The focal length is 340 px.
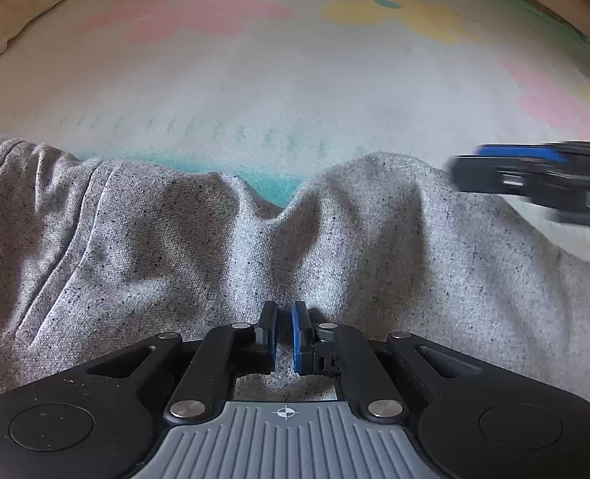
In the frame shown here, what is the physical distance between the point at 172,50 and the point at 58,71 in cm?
14.2

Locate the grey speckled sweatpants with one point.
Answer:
(183, 249)

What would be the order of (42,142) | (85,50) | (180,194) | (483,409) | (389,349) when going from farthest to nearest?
(85,50)
(42,142)
(180,194)
(389,349)
(483,409)

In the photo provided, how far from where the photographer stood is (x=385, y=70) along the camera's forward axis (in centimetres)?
33.1

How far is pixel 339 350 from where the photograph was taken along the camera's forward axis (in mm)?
91

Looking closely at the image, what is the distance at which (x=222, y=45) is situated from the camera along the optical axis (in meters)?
0.320

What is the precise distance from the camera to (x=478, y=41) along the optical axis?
0.430 m

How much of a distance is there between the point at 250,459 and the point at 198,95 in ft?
0.957

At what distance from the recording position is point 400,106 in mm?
301

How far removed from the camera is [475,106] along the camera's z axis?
0.326 m

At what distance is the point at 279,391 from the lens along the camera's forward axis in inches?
5.55

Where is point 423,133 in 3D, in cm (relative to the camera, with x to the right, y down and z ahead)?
(12.0, -9.9, 28.6)

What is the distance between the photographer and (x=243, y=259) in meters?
0.171

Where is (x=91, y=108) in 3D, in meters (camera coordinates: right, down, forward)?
(-0.189, -0.123, 0.254)

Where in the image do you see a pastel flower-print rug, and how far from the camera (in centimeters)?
(291, 82), 29.7 centimeters

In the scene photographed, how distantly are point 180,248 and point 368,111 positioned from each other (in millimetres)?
215

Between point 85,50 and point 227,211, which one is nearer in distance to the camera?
point 227,211

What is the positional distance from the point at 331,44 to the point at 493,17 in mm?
522

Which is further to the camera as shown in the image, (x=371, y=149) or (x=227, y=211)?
(x=371, y=149)
